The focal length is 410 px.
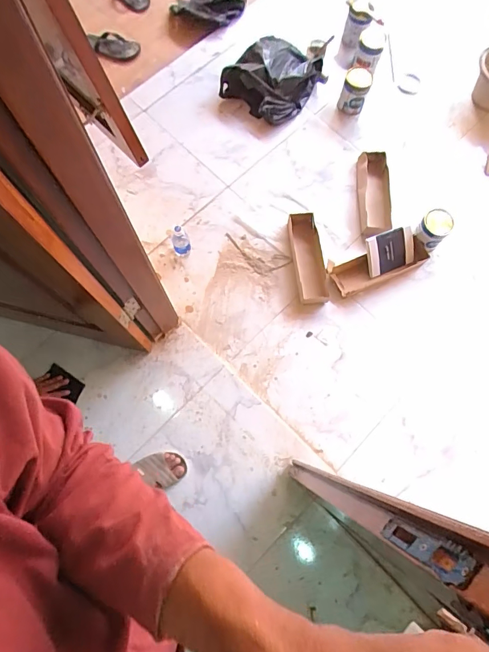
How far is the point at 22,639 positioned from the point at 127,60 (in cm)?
260.2

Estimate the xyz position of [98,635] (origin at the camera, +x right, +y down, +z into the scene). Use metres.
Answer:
(-0.107, 0.226, 0.299)

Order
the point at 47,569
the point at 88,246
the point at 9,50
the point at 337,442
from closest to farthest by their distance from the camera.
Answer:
the point at 47,569 → the point at 9,50 → the point at 88,246 → the point at 337,442

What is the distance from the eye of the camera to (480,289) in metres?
1.534

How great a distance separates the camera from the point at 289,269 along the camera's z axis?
150.9 cm

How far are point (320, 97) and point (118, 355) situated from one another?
4.601 ft

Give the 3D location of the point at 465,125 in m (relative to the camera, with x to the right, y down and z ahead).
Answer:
(0.947, -0.857, 1.749)

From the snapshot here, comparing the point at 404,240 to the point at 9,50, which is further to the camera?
the point at 404,240

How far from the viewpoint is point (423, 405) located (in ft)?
4.746

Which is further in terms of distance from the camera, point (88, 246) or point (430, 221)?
point (430, 221)

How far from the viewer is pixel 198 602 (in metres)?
0.214

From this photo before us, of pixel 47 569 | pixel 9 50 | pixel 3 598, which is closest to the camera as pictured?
pixel 3 598

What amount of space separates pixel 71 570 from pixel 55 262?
1.862 feet

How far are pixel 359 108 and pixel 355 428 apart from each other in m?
1.295

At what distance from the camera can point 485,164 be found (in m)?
1.710

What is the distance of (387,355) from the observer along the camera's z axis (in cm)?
145.3

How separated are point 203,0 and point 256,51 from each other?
699 mm

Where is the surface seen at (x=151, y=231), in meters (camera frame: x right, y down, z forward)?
(-0.368, -0.375, 1.615)

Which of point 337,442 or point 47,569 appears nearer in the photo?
point 47,569

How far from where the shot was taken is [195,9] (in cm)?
219.0

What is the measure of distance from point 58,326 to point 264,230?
821mm

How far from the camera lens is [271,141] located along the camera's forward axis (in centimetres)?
171.8

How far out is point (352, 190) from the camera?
1.651 metres
